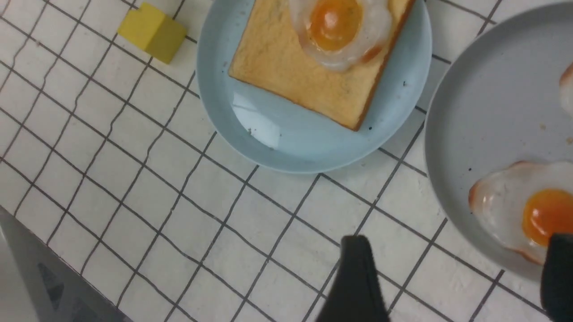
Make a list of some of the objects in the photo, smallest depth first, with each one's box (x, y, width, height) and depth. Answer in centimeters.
1. fried egg: [469, 161, 104, 104]; 27.5 cm
2. gray plate: [425, 3, 148, 277]; 29.2 cm
3. fried egg: [289, 0, 103, 71]; 29.3 cm
4. toast slice: [229, 0, 186, 131]; 32.4 cm
5. light blue plate: [197, 0, 235, 173]; 33.9 cm
6. yellow block: [118, 3, 69, 61]; 34.5 cm

